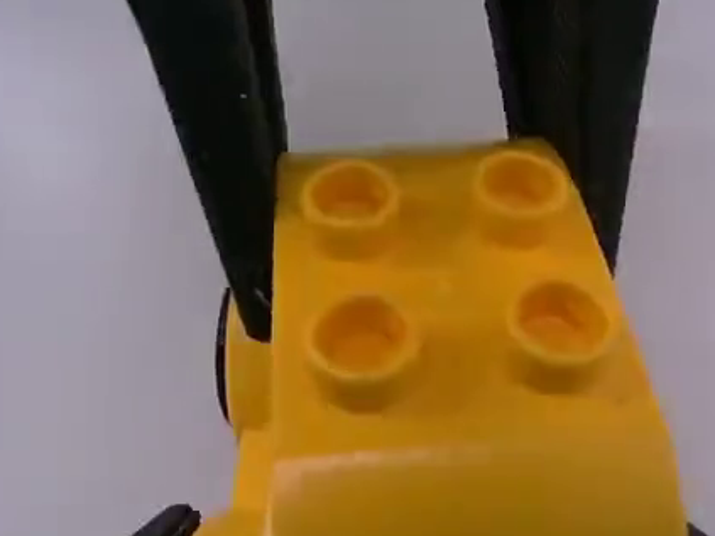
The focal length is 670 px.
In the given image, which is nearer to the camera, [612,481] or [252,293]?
[612,481]

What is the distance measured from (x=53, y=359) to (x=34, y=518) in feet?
0.109

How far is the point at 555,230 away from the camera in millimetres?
71

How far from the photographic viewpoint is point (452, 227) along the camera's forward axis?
73mm

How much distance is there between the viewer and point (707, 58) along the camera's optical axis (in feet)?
0.623

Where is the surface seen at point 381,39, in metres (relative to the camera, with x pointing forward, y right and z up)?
(0.205, 0.008, 0.069)

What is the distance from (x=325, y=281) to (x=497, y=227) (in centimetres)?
1.9

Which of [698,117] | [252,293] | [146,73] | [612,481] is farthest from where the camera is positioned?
[146,73]

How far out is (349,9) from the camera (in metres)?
0.217

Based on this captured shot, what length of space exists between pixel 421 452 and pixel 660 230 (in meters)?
0.115

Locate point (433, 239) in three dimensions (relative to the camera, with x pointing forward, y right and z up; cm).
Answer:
(7.2, 0.8, 0.3)

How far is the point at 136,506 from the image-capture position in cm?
11.7

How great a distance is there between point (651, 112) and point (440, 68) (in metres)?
0.060

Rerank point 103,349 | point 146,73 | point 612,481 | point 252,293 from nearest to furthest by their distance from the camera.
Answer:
point 612,481
point 252,293
point 103,349
point 146,73

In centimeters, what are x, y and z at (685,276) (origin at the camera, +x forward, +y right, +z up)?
(14.0, 7.2, -0.2)

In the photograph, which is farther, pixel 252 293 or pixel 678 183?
pixel 678 183

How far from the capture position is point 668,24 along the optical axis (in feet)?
0.665

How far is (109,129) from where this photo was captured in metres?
0.186

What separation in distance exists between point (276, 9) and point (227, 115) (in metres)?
0.161

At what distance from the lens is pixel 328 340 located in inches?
2.54

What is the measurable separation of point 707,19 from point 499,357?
0.632 ft

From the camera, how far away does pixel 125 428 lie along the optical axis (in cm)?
12.7

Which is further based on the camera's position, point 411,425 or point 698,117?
point 698,117
